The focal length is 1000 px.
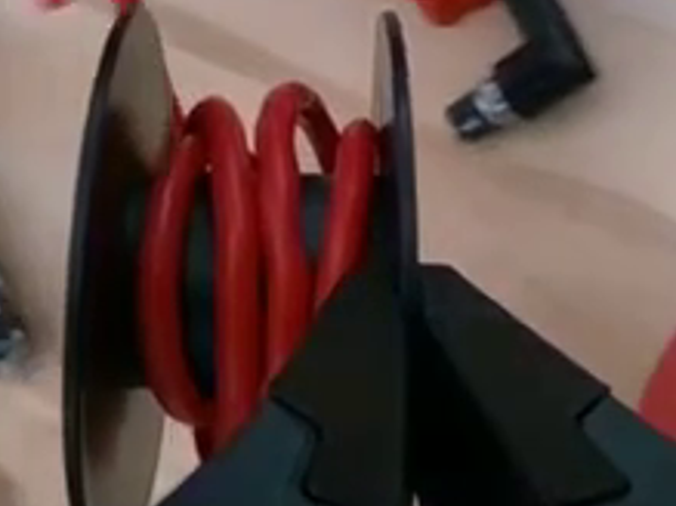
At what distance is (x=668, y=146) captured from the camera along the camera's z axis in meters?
0.20

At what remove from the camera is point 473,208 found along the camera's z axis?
0.22 m

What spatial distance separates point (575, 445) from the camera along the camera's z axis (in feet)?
0.23

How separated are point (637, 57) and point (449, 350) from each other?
0.466 feet

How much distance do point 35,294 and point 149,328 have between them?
15.4 centimetres

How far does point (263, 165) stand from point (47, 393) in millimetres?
151

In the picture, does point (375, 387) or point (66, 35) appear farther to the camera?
point (66, 35)

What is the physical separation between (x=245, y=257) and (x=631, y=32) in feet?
0.42

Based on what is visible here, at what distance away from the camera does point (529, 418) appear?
7.3cm

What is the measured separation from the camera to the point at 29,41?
28.1cm

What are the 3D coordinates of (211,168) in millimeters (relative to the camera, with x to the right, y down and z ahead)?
(-15, -10, 120)

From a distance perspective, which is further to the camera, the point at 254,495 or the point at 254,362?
the point at 254,362

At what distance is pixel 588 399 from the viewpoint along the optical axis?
0.07 metres

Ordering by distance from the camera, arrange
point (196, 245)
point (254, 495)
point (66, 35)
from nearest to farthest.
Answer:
1. point (254, 495)
2. point (196, 245)
3. point (66, 35)

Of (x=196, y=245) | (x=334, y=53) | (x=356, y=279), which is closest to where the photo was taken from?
(x=356, y=279)

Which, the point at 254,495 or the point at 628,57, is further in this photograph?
the point at 628,57

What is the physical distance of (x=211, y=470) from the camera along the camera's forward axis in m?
0.06

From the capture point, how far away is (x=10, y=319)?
0.24 m

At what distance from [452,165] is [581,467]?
0.16 meters

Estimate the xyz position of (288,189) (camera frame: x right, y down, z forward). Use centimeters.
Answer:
(-0.6, -0.8, 11.8)

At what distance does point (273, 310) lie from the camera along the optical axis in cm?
11.4

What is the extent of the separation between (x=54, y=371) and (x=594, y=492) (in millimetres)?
207

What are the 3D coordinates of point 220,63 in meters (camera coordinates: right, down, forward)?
(-0.030, -0.048, 0.251)
